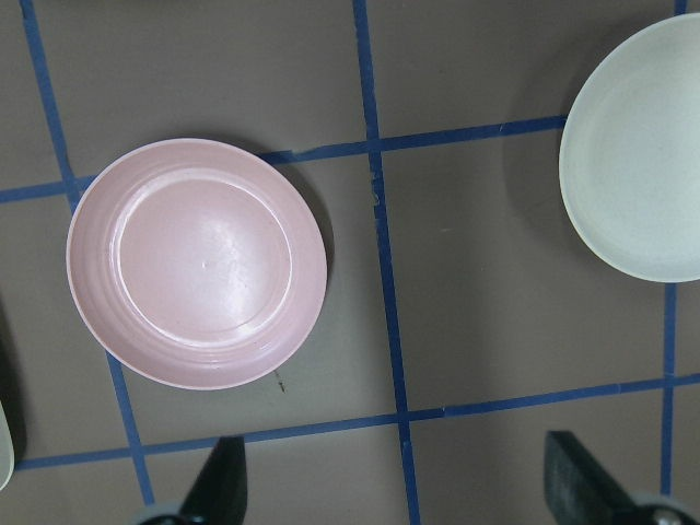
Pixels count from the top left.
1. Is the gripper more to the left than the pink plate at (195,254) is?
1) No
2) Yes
1)
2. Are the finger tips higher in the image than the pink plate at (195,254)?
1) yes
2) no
2)
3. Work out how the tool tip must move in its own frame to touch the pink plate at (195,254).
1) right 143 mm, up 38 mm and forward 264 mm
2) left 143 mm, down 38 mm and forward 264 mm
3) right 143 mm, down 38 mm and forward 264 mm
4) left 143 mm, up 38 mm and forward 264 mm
4)
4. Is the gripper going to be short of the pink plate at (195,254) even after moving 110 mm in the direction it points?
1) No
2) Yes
2)
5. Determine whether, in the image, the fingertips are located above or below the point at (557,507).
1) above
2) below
1)
